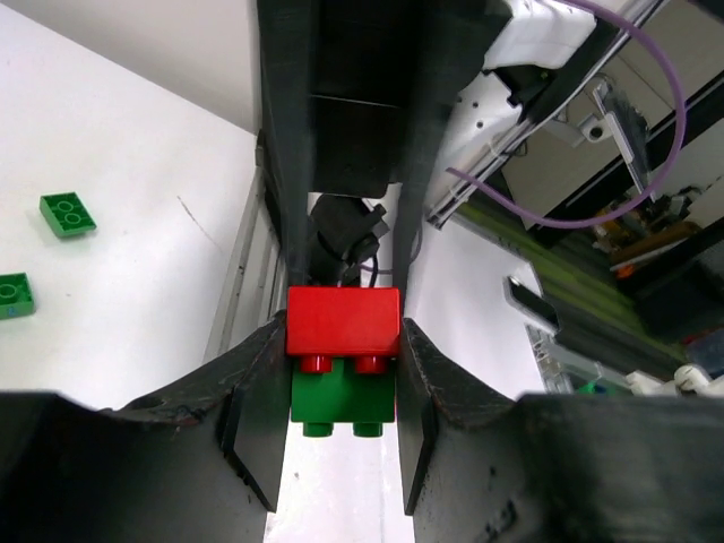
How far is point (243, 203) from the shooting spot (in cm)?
62.5

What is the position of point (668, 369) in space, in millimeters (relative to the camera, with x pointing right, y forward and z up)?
(2448, 3516, -750)

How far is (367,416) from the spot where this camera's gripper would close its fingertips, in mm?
32

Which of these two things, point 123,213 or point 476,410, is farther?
point 123,213

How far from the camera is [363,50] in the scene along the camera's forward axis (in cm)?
15.3

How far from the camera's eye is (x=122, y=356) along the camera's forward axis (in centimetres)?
40.8

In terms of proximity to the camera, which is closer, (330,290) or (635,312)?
(330,290)

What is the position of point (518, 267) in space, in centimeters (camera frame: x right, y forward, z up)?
(35.5, 100.4, 1.8)

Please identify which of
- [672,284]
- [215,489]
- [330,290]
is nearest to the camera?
[215,489]

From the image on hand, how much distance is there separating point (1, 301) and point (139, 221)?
17.1 cm

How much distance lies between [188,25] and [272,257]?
373mm

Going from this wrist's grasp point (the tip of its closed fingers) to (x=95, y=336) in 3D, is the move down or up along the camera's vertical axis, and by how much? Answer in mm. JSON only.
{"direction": "down", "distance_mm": 39}

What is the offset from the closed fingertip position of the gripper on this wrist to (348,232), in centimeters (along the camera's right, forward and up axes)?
(-0.8, 34.9, 6.5)

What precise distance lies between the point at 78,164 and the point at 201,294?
20.8cm

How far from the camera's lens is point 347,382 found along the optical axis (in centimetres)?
13.1

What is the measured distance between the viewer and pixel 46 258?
1.382 ft

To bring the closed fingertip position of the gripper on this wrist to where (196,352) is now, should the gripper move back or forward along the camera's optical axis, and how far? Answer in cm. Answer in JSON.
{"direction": "forward", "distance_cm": 30.3}

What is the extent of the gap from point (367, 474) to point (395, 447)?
0.190 ft

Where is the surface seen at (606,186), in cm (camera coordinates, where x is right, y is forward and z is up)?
(176.9, 318.4, 64.7)

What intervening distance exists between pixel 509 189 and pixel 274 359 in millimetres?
3977

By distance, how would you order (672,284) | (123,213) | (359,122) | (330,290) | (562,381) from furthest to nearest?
(672,284) > (562,381) > (123,213) > (359,122) > (330,290)

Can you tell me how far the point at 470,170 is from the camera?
2.591 feet

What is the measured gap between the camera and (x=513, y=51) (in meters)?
0.35

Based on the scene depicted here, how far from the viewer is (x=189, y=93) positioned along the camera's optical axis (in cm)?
72.5

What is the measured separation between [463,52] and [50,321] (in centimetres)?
40.9

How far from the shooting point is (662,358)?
360.1cm

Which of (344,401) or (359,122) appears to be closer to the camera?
(344,401)
